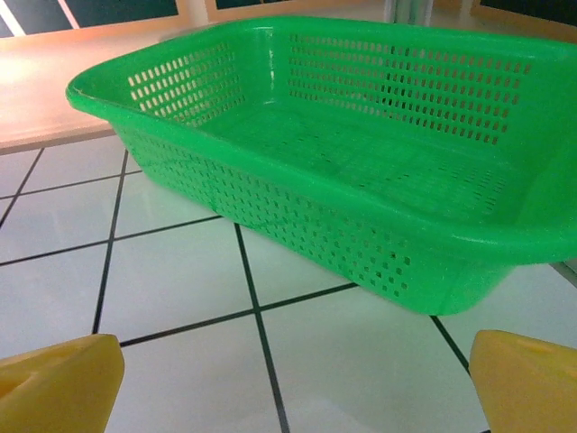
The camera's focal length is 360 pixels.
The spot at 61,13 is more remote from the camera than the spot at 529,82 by 8.3 centimetres.
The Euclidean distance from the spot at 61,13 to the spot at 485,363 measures 46.8 centimetres.
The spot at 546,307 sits 20.9 centimetres from the camera.
